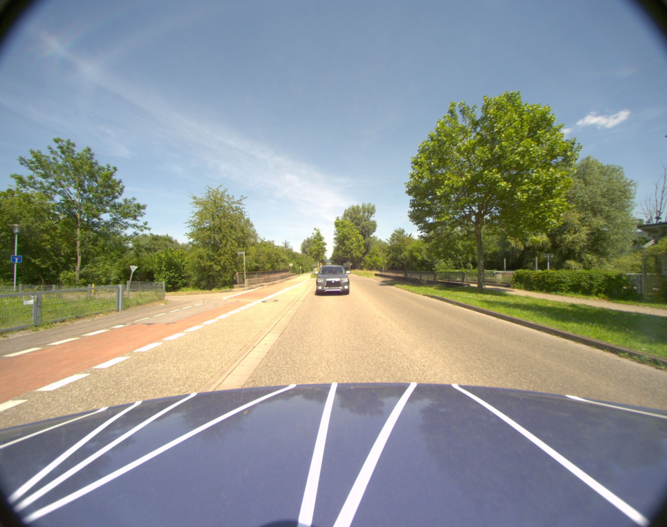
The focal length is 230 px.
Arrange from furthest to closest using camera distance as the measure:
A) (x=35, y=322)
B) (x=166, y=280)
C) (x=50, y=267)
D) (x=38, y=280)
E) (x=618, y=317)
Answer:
1. (x=38, y=280)
2. (x=50, y=267)
3. (x=166, y=280)
4. (x=618, y=317)
5. (x=35, y=322)

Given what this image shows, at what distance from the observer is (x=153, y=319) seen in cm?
835

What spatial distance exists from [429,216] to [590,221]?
21.1 meters

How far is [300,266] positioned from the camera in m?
56.4

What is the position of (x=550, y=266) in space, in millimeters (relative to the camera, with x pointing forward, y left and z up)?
(27792, -25572, -77)

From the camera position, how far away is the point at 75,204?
22745mm

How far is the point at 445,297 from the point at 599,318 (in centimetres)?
530

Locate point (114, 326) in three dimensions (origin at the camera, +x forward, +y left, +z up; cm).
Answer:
(752, 706, -193)

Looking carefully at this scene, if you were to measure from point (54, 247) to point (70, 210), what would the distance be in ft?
12.7

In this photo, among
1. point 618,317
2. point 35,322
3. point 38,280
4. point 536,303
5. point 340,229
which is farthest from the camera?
point 340,229

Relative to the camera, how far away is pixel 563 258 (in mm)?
27917

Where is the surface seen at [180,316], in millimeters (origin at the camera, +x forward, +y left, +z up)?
(8703, 5731, -1854)

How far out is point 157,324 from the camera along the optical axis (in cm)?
748

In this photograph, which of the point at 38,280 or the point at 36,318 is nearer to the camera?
the point at 36,318

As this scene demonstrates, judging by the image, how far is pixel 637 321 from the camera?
838 cm

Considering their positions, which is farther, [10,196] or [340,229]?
[340,229]

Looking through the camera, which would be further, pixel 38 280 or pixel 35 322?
pixel 38 280

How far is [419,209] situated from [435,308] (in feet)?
36.1

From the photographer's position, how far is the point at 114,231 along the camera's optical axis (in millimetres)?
24214

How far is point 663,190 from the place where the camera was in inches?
1106

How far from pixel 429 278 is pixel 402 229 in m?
57.8

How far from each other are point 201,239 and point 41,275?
15.7m

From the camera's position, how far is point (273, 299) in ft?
39.6
